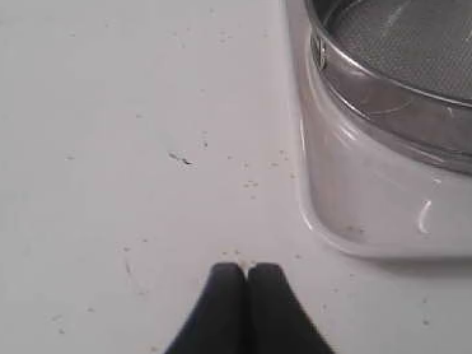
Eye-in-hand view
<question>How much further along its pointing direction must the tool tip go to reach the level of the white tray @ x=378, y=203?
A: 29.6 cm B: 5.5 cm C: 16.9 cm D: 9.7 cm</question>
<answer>C</answer>
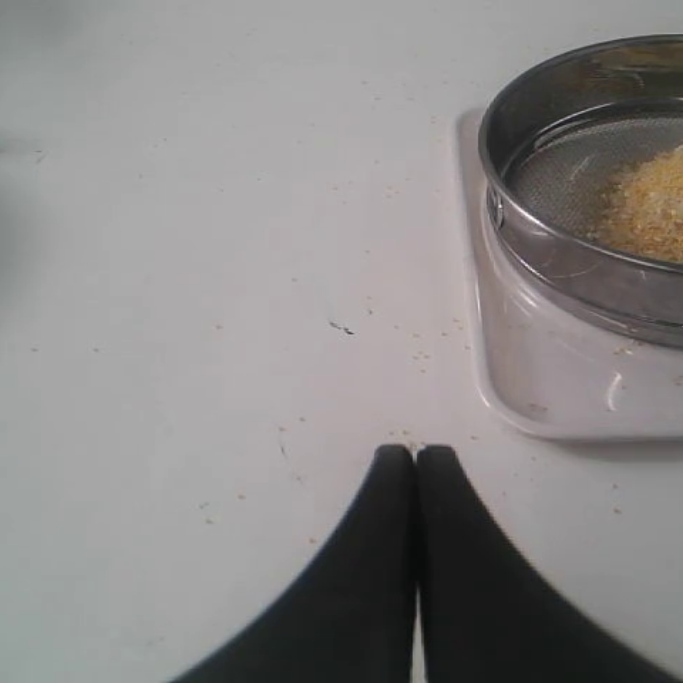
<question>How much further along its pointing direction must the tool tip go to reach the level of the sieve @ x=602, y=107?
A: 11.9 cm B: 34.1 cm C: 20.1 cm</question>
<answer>B</answer>
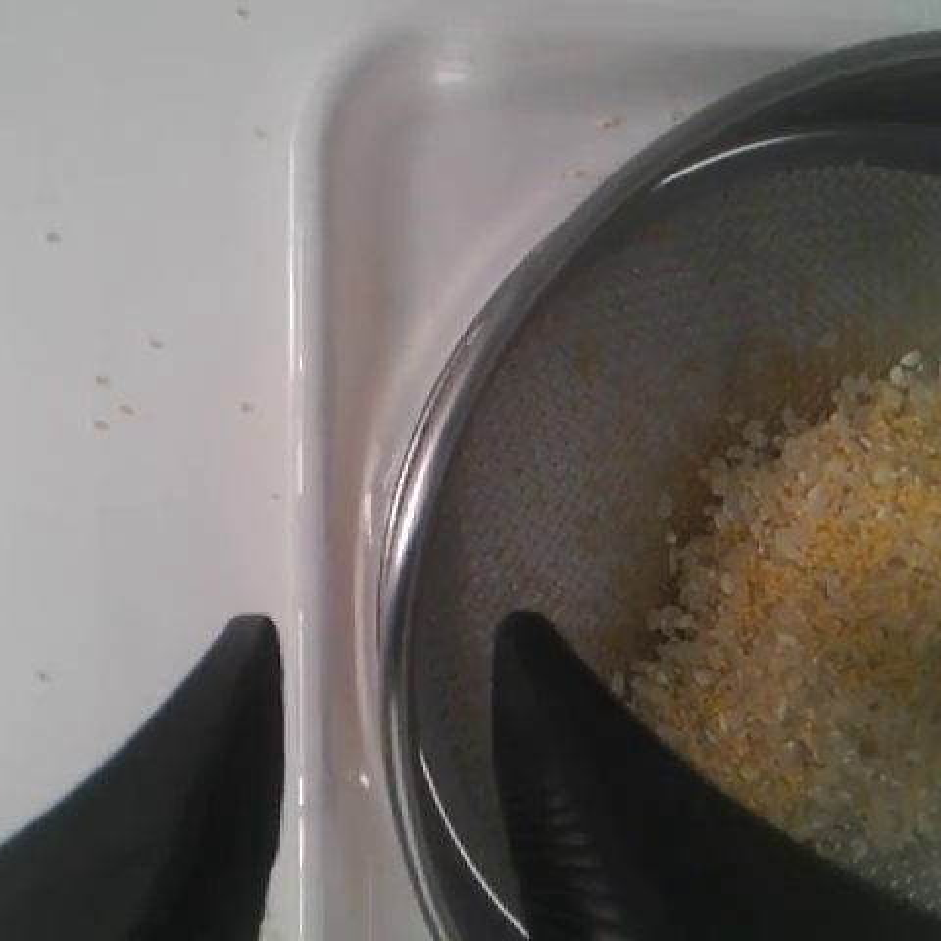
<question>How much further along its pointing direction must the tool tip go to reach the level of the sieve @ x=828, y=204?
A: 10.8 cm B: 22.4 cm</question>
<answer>A</answer>
